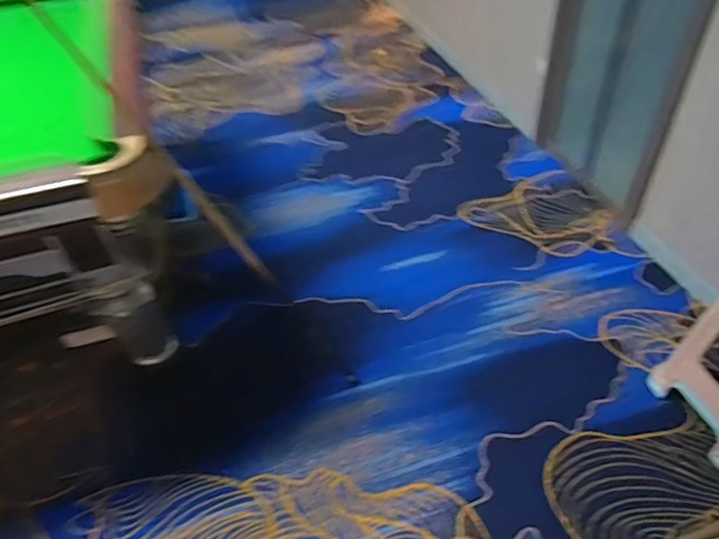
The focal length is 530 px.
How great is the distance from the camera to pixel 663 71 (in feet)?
6.48

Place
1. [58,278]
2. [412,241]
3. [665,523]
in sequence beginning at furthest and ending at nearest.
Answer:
[412,241] → [58,278] → [665,523]

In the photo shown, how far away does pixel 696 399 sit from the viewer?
4.620ft

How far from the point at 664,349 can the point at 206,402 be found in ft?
5.04

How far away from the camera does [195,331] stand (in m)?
1.99

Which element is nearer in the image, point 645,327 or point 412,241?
point 645,327

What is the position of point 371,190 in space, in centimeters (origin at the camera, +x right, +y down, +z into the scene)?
(6.6, -36.1, 263.4)

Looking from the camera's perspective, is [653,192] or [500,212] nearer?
[653,192]

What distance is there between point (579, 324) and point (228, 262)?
4.334 ft

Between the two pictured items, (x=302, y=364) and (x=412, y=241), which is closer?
(x=302, y=364)

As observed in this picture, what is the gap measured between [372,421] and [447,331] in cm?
44.5

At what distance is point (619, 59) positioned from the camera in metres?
2.15

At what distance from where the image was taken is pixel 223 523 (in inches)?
57.06

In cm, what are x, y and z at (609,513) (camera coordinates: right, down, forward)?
(69.1, 67.6, 134.7)

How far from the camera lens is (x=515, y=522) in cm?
134.7

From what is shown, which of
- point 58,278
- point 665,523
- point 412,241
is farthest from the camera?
point 412,241

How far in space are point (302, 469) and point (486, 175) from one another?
5.526 feet

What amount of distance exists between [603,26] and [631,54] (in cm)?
16.5

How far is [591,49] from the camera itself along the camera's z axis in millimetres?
2241

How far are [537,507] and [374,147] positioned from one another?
6.572ft

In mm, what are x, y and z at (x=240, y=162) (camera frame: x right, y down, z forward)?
(-587, -511, 2845)

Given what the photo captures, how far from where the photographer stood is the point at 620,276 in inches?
77.10

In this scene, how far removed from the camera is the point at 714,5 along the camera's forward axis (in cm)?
173.4
